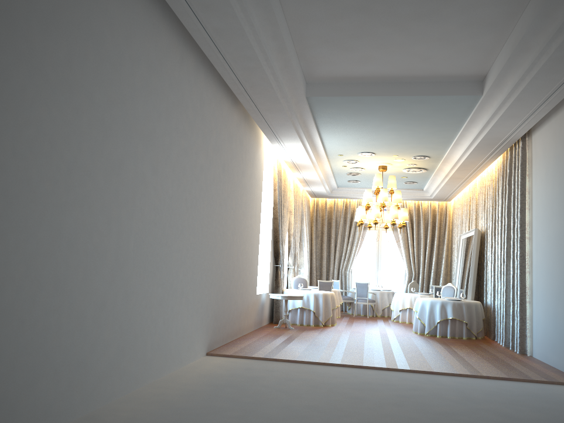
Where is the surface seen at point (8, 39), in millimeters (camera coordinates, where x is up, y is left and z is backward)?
(1142, 1817, -3445)

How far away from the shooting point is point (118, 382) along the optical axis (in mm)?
5129

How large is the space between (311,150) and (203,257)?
206 inches

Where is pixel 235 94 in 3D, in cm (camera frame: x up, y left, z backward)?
(187, 75, -826)

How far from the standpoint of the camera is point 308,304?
12847 millimetres

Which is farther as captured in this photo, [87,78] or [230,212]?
[230,212]

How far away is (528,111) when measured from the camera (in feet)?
27.5

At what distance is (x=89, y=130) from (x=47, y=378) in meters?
2.05

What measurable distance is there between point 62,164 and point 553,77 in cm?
626

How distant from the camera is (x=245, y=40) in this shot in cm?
632

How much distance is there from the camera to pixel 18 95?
3.56 meters

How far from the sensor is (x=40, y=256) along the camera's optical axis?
12.6 ft

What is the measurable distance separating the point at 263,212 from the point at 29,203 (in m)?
9.37

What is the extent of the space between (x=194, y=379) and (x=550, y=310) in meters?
5.99

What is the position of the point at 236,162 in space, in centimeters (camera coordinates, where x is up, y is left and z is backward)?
(88, 81, -937)

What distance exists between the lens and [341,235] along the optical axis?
19073mm

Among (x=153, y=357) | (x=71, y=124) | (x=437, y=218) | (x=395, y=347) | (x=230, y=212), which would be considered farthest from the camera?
(x=437, y=218)

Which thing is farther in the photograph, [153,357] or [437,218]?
[437,218]

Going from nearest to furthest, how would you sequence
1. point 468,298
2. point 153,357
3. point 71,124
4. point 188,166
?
point 71,124 → point 153,357 → point 188,166 → point 468,298

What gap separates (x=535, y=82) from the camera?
7.17m

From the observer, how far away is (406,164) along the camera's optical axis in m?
13.9

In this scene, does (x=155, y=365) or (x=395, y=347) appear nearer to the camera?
(x=155, y=365)

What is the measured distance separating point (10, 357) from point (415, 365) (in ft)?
19.2
